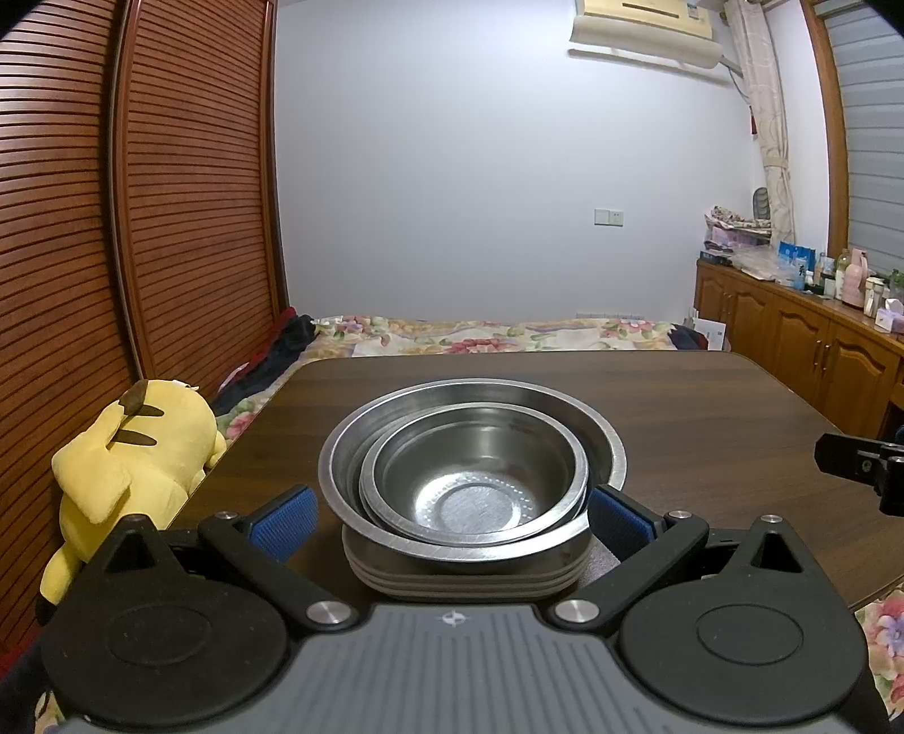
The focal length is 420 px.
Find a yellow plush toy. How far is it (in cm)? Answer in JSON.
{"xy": [146, 452], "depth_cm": 55.4}
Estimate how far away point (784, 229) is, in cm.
157.0
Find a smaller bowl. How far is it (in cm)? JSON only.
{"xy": [466, 472], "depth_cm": 28.8}
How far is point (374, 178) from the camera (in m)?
2.022
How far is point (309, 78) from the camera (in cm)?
176.3
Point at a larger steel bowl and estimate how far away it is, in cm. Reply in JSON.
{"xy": [343, 452], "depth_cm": 24.3}
